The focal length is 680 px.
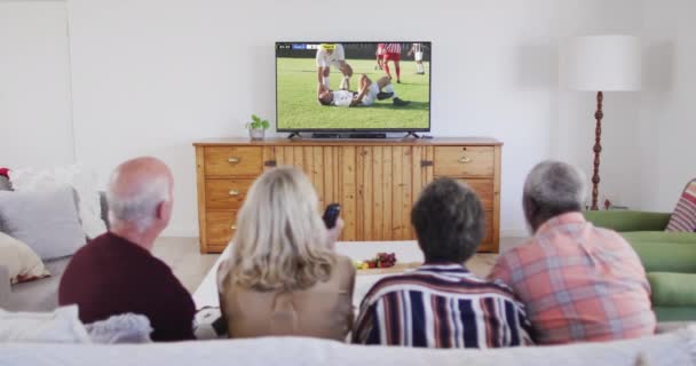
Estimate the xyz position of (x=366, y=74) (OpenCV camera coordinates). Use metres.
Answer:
(0.15, -0.84, 5.27)

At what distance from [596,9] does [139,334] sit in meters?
4.90

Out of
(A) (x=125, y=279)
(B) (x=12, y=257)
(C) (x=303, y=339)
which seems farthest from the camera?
(B) (x=12, y=257)

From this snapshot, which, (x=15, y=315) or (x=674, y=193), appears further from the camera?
(x=674, y=193)

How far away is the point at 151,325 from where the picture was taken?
1.70 metres

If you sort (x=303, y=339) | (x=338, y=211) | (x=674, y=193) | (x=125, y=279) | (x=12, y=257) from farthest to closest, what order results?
(x=674, y=193) > (x=12, y=257) > (x=338, y=211) > (x=125, y=279) > (x=303, y=339)

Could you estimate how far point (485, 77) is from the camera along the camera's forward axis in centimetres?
546

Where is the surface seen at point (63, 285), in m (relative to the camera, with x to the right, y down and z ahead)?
(-0.75, 0.27, 1.79)

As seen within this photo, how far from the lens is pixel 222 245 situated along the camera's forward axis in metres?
5.14

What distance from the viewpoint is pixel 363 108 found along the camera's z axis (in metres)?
5.31

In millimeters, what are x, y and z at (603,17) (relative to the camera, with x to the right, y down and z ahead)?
(2050, -1326, 5418)

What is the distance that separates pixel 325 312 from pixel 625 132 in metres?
4.51

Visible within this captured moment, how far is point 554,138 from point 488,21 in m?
1.10

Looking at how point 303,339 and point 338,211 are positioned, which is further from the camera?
point 338,211

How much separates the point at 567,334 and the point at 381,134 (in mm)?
3638

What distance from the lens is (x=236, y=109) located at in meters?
5.54

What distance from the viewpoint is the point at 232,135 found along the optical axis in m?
5.57

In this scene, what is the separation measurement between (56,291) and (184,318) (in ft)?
4.76

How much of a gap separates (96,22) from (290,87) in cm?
171

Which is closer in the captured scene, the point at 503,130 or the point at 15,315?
the point at 15,315

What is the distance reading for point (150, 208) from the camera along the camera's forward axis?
6.08ft

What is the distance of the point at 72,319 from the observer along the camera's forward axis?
1.44 metres

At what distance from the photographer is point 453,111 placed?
5520 mm
